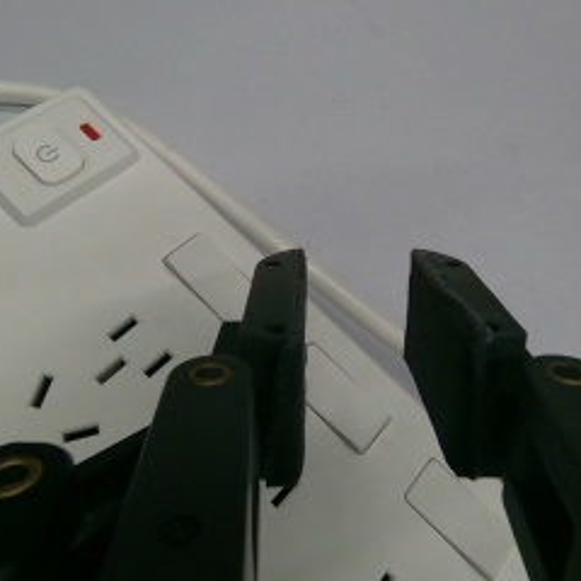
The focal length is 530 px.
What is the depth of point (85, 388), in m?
0.126
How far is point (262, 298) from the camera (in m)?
0.091
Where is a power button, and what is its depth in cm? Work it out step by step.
Location: (52, 160)
Endpoints: (31, 171), (63, 139)
Size in pixels = sqrt((63 - 31)^2 + (171 - 139)^2) = 45 px
Actual size: about 1.3 cm
Distance from the camera = focal length * actual size / size in pixels = 530 * 1.3 / 45 = 15.3 cm
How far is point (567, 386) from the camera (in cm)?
7.3
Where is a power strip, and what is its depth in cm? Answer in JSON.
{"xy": [32, 272], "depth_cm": 13.4}
